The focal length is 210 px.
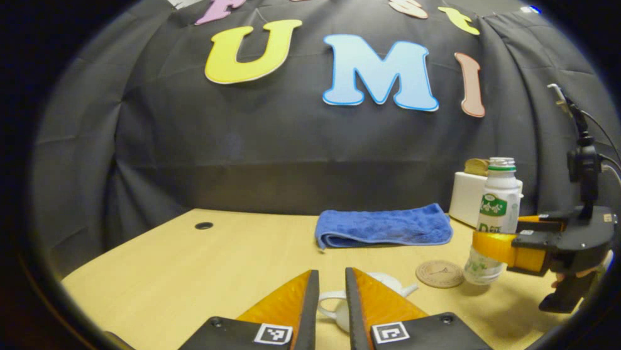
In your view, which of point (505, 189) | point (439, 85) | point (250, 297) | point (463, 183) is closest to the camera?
point (505, 189)

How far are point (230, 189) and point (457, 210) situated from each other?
792mm

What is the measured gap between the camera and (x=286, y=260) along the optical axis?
380 mm

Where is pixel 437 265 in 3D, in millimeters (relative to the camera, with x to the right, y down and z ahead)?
(239, 195, 296)

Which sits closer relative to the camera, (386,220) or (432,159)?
(386,220)

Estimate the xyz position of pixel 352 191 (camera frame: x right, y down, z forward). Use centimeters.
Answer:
(14.0, 6.0, 66.6)

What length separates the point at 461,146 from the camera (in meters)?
0.60

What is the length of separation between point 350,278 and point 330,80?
0.66m

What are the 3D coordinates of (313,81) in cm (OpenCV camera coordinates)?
(0.2, -35.2, 61.3)

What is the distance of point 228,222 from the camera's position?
1.984 feet

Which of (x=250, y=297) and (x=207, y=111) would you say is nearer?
(x=250, y=297)

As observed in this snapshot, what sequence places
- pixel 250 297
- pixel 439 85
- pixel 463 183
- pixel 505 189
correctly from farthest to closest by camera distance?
pixel 439 85 → pixel 463 183 → pixel 250 297 → pixel 505 189

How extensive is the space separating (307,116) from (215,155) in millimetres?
348

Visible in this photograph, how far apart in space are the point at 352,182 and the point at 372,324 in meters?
0.61

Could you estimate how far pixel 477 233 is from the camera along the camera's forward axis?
19.3 centimetres

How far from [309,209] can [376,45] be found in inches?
28.72

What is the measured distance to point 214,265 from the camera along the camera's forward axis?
1.090 ft

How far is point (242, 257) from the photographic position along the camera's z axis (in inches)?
15.16

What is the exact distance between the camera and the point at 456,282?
22.7 centimetres

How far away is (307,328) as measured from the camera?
6.3 cm

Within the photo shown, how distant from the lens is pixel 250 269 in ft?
1.10

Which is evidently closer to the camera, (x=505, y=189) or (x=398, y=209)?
(x=505, y=189)

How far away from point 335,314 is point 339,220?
0.36m
